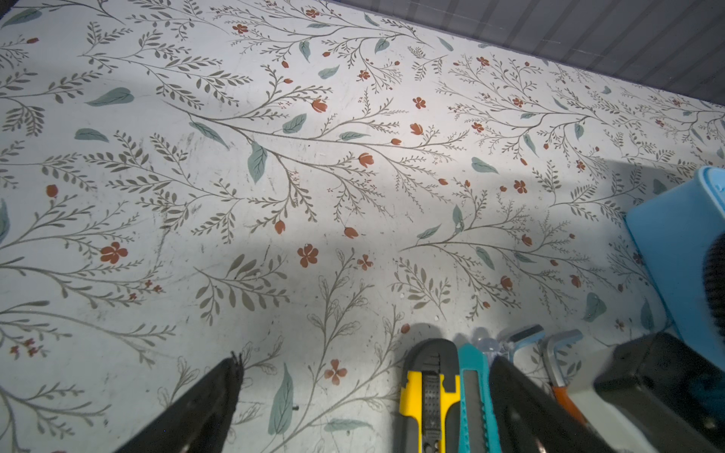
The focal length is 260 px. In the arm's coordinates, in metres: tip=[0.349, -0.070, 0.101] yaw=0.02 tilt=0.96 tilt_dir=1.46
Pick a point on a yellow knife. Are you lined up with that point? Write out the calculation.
Yellow knife: at (429, 395)
Going straight down, the gripper lands at: (335, 371)
Offset right in the image: about 0.060 m
Offset up in the image: about -0.013 m
Image right, in the arm's axes = (cos(yaw), sin(yaw)) = (cos(0.02), sin(0.02)) = (1.000, 0.020)
Image up, in the arm's axes = (-sin(yaw), cos(yaw)) = (-0.020, 1.000)
Move = offset right * image right + offset up * image up = 0.060 * (1.000, 0.020) + (-0.013) * (-0.020, 1.000) = (0.060, -0.012) m
Goal = tip + move = (0.349, -0.070) + (0.060, -0.012) = (0.409, -0.082) m
Distance to move = sqrt(0.060^2 + (-0.012)^2) = 0.061 m
Lined up (within 0.02 m)? 0.061 >= 0.02, so no
